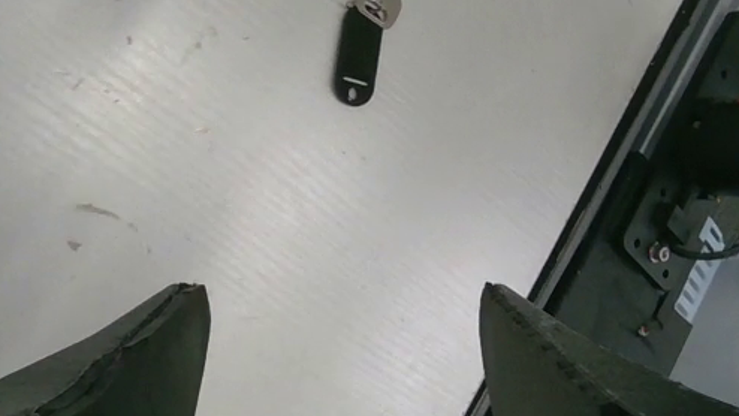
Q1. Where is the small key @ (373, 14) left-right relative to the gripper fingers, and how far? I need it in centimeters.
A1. Right: 1.2 cm

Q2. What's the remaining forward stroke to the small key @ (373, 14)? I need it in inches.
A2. 7.5 in

